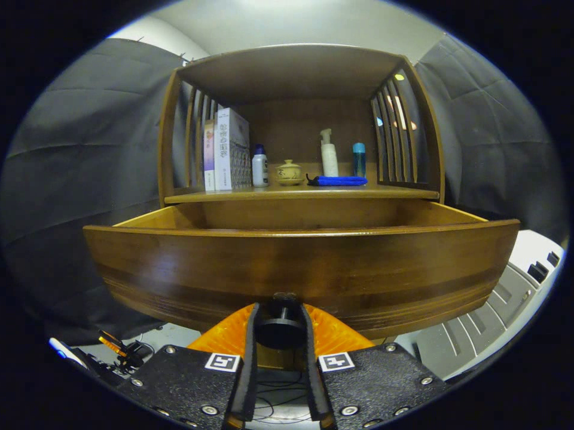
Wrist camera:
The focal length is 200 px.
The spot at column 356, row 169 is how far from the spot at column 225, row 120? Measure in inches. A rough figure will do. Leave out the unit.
16
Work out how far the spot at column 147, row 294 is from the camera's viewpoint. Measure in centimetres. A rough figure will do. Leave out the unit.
16
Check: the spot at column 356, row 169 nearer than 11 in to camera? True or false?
false
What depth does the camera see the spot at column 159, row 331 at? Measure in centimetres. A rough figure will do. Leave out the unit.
79
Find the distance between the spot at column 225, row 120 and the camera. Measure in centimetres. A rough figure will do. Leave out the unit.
42
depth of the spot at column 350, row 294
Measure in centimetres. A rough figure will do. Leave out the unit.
15
